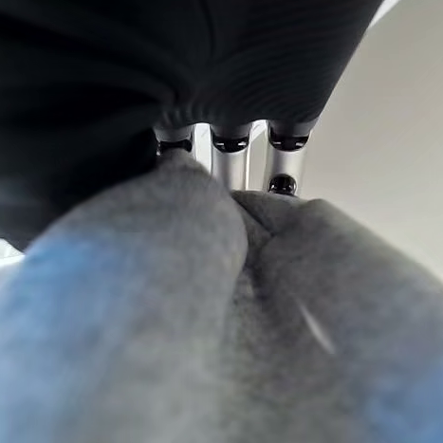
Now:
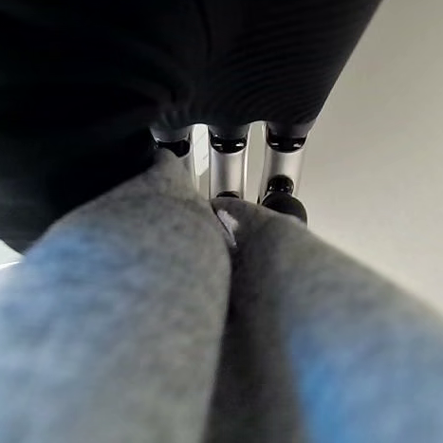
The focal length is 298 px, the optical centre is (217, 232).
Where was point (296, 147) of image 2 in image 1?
on the gripper
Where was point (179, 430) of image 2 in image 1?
out of view
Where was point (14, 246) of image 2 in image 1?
on the gripper
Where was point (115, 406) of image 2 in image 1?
out of view
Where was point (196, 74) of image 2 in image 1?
on the gripper
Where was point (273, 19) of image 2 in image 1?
on the gripper
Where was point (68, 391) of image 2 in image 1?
out of view
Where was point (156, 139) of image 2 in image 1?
on the gripper
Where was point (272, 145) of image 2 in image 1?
on the gripper
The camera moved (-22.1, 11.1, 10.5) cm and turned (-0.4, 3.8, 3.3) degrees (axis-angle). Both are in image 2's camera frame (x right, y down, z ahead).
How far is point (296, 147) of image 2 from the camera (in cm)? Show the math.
Match in image 1: it moves with the camera, so can't triangulate
Depth by eye ≈ 12.9 cm
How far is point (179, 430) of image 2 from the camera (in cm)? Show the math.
Match in image 1: out of view, so can't triangulate
Depth by eye ≈ 4.5 cm
